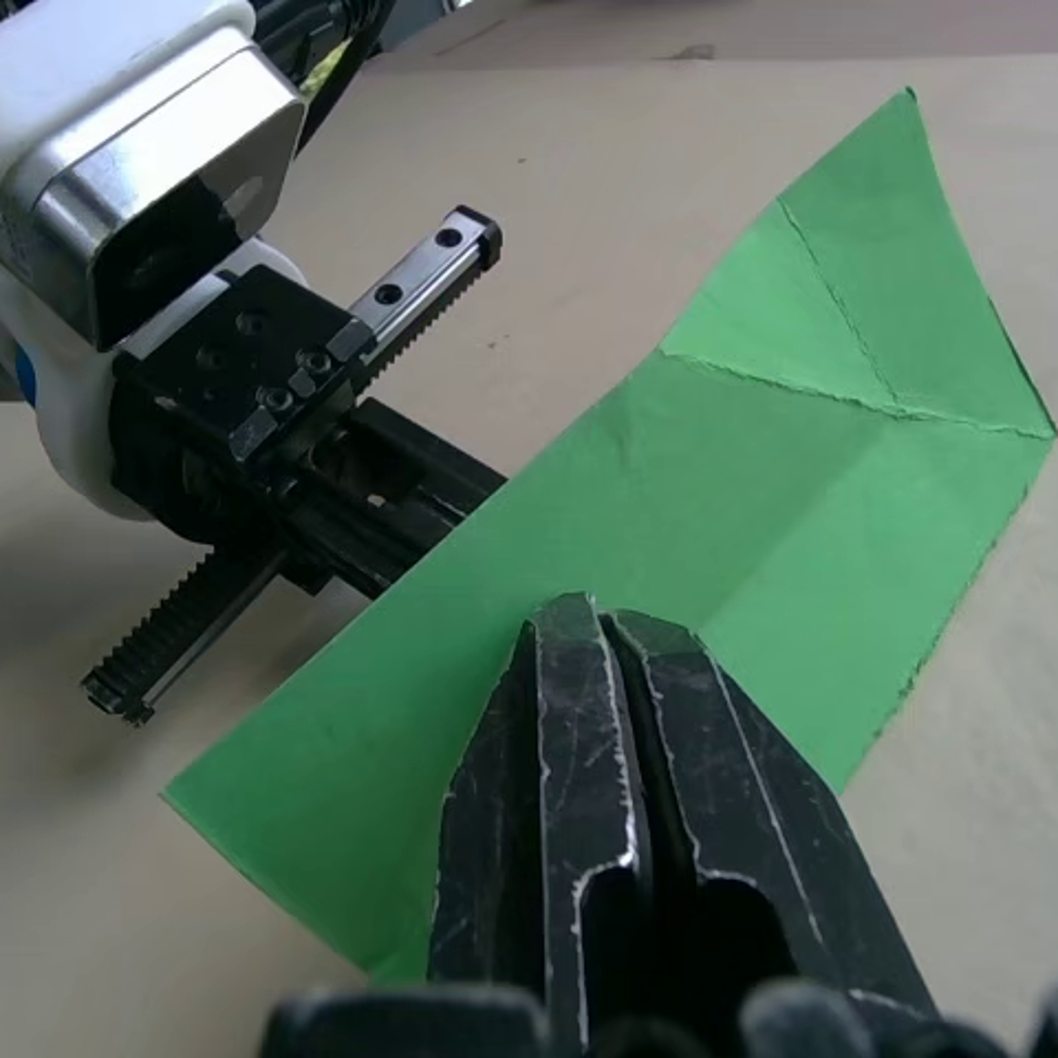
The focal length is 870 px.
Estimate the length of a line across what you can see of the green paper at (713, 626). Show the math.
Physical size ≈ 6.3 cm
Edges: (544, 451), (852, 770)
Size in the image = sqrt((852 - 544)^2 + (770 - 451)^2) = 443 px
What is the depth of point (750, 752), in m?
0.068
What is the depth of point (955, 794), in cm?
11.6
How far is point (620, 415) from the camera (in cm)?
13.0
